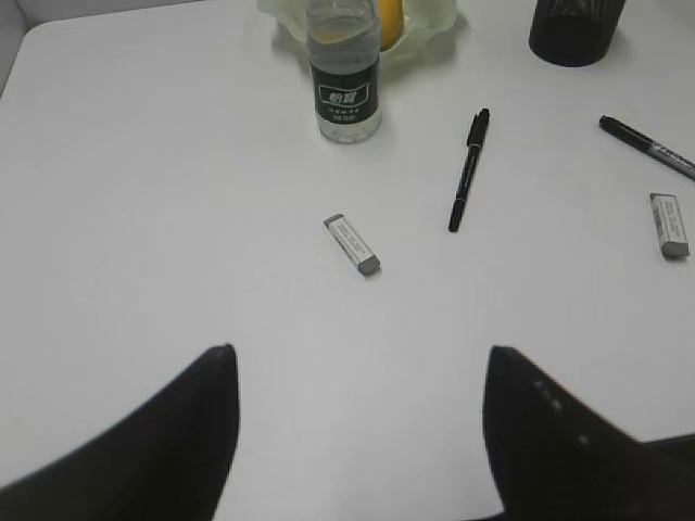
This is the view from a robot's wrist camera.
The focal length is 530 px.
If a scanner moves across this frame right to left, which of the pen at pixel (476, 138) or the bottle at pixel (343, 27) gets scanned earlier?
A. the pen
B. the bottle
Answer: A
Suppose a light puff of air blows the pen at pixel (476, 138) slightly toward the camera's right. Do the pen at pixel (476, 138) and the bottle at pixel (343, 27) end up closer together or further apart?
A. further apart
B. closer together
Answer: A
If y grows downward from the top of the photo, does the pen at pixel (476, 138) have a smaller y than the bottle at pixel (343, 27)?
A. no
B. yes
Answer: A
